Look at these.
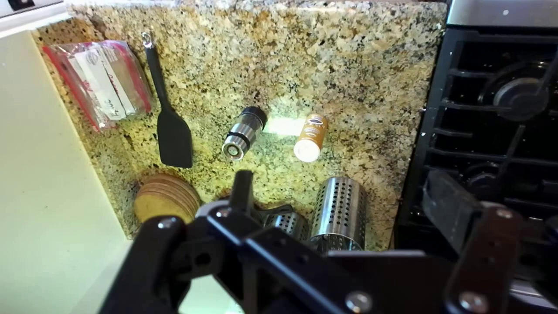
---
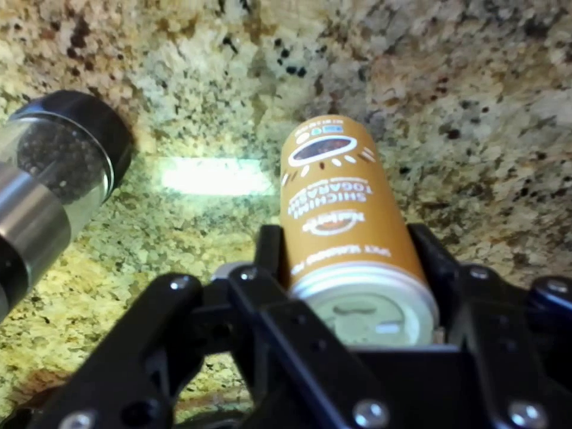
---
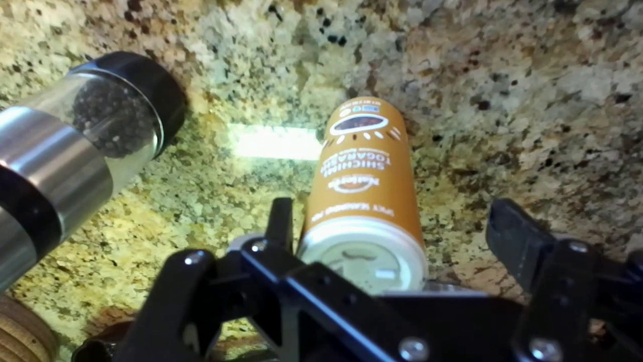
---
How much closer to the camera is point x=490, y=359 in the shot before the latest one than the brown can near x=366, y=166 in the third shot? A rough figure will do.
7 cm.
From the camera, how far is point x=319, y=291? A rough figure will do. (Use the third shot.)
9 cm.
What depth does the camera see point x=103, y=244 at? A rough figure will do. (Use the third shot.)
32 cm.
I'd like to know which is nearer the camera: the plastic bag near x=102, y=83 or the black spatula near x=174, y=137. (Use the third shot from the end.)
The plastic bag.
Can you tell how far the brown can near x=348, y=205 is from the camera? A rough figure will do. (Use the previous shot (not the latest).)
15 cm.
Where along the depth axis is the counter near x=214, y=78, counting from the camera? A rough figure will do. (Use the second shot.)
23 cm.
